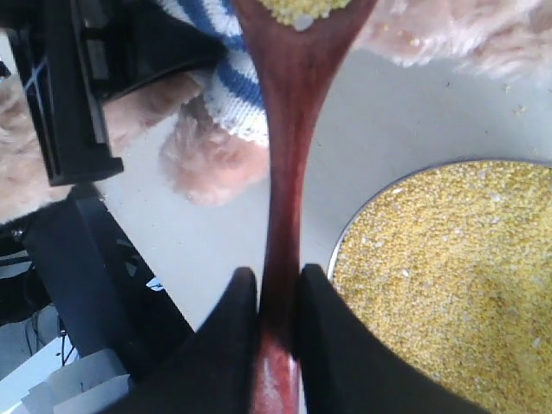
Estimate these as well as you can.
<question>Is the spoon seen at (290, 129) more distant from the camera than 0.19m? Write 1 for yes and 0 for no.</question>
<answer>0</answer>
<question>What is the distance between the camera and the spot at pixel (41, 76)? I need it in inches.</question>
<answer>6.1in.</answer>
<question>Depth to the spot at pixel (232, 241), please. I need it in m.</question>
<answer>0.328m.</answer>
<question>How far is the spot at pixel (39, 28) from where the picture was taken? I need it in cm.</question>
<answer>15.3cm.</answer>
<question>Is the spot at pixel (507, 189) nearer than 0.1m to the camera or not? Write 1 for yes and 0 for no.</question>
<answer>0</answer>
